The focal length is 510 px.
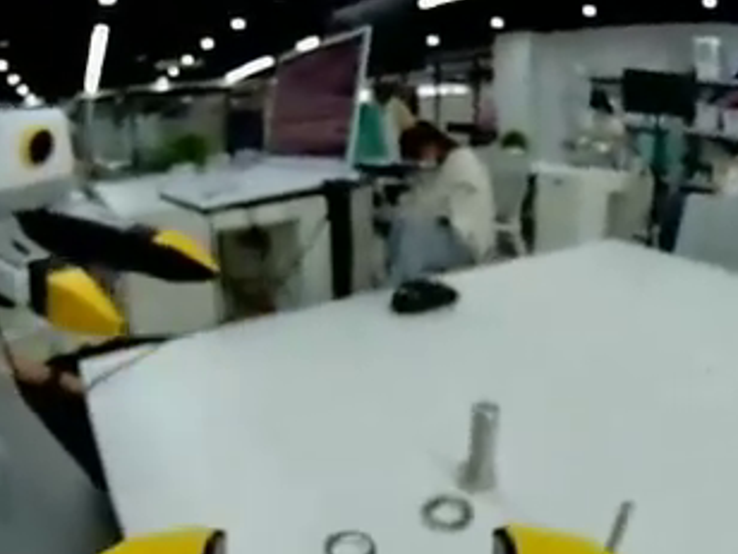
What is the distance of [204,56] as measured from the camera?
484.6cm

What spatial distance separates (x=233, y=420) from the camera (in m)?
0.436

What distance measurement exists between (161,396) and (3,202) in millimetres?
285

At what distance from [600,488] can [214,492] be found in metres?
0.291

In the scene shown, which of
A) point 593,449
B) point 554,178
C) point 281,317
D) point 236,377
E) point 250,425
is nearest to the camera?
point 593,449

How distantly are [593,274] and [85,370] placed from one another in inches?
33.37

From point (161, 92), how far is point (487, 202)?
12.573 feet

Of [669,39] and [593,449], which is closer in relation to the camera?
[593,449]

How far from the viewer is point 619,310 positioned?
2.306ft

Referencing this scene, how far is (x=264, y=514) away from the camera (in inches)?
12.51

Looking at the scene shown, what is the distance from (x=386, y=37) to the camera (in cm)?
198.5

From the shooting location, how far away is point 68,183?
0.960ft

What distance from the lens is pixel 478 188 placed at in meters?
2.352

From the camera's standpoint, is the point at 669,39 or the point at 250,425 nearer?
the point at 250,425

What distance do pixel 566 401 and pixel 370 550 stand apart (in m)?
0.263

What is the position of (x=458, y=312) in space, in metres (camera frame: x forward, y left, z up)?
(0.706, -0.127, -0.050)

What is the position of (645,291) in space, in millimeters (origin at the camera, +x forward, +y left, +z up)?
(791, -482, -19)

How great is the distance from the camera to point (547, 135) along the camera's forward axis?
18.091 feet

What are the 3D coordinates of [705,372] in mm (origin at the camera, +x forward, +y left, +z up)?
(494, -398, -105)

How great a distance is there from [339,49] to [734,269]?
0.968 metres

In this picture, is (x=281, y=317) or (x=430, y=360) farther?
(x=281, y=317)

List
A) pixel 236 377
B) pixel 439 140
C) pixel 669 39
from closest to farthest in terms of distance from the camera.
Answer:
pixel 236 377
pixel 439 140
pixel 669 39

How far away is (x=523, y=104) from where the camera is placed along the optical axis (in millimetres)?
5394
